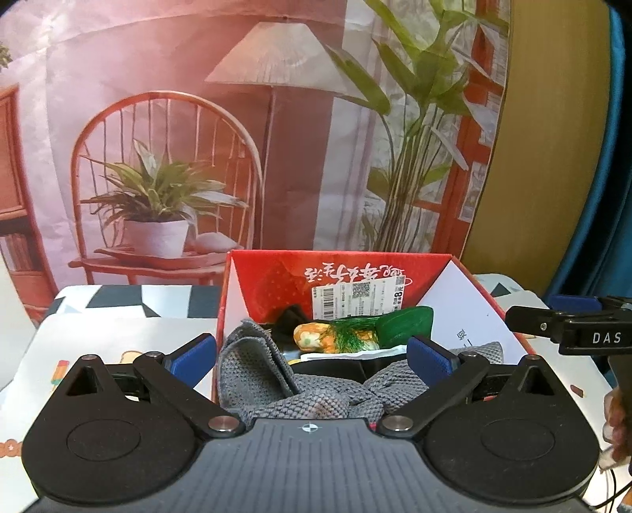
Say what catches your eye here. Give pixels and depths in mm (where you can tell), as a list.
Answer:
- grey knitted cloth [277,391]
- red cardboard box [277,272]: 344 mm
- blue curtain [616,197]

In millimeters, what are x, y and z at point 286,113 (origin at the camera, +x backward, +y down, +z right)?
(-452, -252, -44)

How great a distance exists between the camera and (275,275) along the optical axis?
0.346 metres

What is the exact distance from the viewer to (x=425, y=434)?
0.183 ft

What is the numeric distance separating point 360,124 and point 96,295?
0.553 m

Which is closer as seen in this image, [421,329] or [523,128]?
[421,329]

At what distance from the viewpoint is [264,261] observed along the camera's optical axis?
1.094 feet

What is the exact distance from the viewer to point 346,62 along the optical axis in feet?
1.360

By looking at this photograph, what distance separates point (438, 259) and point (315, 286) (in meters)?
0.169

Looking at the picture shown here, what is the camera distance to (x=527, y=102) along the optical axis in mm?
445

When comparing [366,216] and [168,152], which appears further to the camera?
[366,216]

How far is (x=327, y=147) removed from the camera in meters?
0.499

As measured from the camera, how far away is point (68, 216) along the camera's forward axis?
0.451 meters

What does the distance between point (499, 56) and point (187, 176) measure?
684mm

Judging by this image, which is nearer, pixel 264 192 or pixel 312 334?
pixel 312 334

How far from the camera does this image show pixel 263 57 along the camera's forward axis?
1.277 ft

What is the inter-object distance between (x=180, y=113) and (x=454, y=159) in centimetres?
53.3

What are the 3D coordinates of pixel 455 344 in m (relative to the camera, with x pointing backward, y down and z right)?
(-0.321, 0.101, 0.176)
